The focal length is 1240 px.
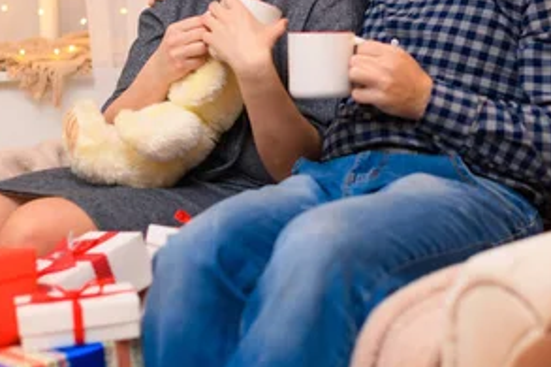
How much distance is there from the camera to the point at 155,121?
199cm

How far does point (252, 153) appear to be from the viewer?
2.14 meters

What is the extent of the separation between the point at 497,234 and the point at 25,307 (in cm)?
64

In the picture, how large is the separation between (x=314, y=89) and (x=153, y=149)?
0.40m

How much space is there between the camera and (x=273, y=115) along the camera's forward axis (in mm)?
1934

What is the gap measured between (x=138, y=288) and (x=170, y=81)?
46 centimetres

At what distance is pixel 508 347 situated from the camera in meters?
1.25

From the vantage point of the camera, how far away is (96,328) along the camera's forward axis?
1.56 meters

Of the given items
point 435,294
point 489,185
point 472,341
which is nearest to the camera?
point 472,341

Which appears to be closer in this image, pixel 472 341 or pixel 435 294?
pixel 472 341

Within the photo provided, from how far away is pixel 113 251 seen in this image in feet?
5.44

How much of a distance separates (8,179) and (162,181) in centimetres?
28

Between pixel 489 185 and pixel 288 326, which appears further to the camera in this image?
pixel 489 185

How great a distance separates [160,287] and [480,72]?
622 millimetres

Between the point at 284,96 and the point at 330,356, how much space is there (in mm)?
571

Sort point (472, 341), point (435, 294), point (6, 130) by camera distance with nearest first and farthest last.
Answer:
point (472, 341) → point (435, 294) → point (6, 130)

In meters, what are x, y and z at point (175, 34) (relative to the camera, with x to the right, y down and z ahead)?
(-0.16, -0.24, 2.00)

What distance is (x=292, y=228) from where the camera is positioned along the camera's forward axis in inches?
62.1

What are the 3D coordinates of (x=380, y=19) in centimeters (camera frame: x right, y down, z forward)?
(17, -27, 202)

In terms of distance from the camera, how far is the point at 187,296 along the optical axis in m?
1.56

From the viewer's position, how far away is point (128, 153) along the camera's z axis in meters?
2.03

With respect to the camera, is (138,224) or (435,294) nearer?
(435,294)

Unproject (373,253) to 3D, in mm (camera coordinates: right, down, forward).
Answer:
(121, 86, 1538)
